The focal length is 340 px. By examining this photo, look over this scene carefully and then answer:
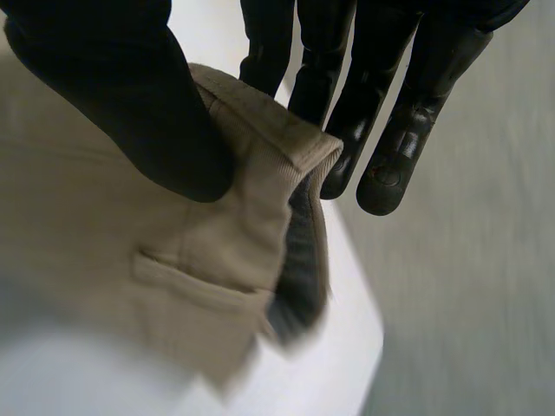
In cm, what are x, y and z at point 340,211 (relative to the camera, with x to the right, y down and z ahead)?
(12.7, 1.3, 65.9)

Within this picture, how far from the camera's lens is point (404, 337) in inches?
26.90

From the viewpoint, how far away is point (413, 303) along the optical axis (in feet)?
2.163

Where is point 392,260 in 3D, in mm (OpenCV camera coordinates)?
(228, 107, 658)

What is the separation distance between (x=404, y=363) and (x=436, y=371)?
60 mm

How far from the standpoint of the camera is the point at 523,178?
529 mm

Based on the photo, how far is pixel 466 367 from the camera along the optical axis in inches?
25.20

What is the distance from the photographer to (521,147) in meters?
0.520

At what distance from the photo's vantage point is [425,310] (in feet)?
2.135

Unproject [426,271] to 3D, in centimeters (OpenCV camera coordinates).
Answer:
(28.2, 12.4, 63.3)

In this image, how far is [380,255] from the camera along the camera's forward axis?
0.667 meters

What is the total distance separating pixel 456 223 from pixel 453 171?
0.299 ft

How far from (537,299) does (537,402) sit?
200 millimetres

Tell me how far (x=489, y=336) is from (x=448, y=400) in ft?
0.562

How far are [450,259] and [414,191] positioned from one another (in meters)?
0.139

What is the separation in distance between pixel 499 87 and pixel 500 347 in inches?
17.65

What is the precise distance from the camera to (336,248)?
613 millimetres

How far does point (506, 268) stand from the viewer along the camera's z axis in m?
0.569
